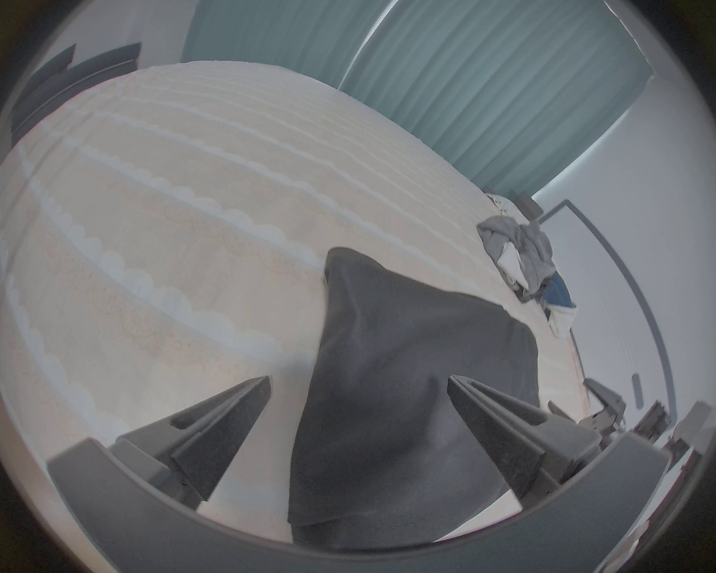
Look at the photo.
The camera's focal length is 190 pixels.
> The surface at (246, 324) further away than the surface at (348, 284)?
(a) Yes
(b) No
(b)
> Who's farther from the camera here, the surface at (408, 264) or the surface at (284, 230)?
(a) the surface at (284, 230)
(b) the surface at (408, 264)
(b)
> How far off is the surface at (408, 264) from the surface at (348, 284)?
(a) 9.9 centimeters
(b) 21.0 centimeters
(a)
